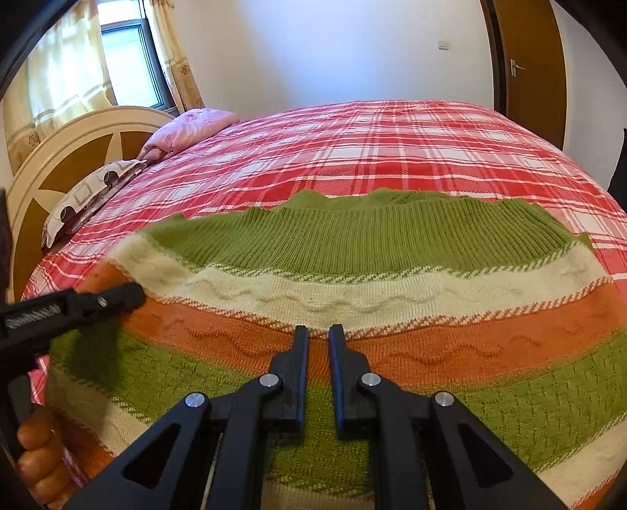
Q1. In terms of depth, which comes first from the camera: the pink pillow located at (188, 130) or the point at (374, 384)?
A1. point at (374, 384)

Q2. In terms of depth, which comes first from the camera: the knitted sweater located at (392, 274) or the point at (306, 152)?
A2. knitted sweater located at (392, 274)

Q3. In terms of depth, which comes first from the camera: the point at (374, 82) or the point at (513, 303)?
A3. point at (513, 303)

